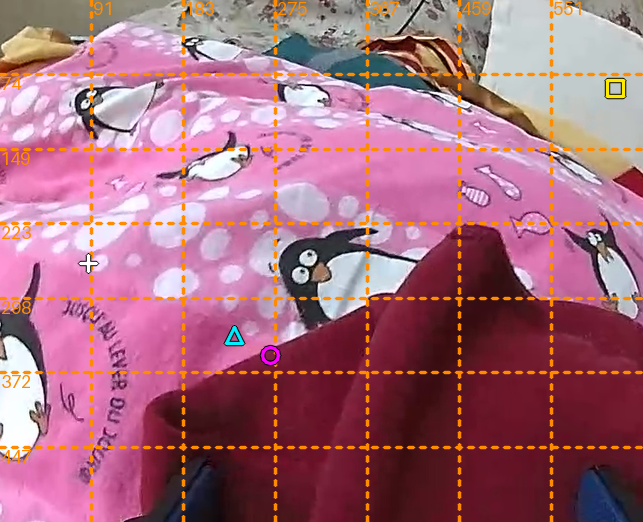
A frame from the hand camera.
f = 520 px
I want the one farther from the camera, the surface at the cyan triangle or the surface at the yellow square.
The surface at the yellow square.

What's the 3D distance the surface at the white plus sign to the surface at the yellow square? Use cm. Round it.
Around 60 cm.

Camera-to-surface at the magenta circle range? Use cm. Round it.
Around 13 cm.

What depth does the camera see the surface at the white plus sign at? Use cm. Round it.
Around 15 cm.

